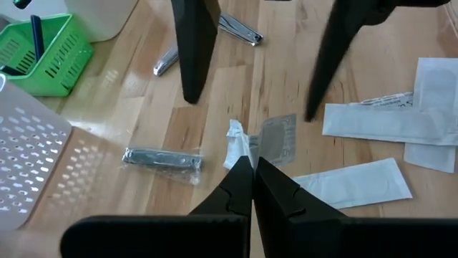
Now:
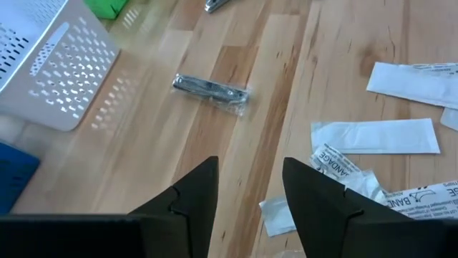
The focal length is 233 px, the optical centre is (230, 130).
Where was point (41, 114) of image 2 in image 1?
out of view
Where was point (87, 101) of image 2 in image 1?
[37, 190]
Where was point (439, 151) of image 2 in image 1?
[410, 195]
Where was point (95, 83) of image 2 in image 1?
[44, 169]
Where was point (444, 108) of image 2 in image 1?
[405, 144]
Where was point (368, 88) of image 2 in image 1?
[323, 132]
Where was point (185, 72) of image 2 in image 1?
[138, 143]
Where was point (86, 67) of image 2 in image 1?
[30, 155]
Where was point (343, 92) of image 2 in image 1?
[299, 140]
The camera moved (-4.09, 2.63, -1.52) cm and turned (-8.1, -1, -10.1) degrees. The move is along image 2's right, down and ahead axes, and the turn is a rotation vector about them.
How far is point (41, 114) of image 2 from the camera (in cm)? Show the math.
In image 1: out of view, so can't triangulate
Depth by eye ≈ 22.7 cm
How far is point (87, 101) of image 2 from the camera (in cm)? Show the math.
In image 1: (37, 190)
Lens distortion: small
Corrected for the turn = (37, 190) rotated by (8.1, 1, 10.1) degrees = (42, 122)
Parallax in x = 42 - 87 = -45 px
Pixels from centre = 42 - 230 = -188 px
Depth = (focal length × move right - pixels from centre × move ahead) / parallax = (233 × (-4.09) - (-188) × (-1.52)) / (-45) = (-952.97 - 285.76) / (-45) = -1238.73 / (-45) = 27.5 cm
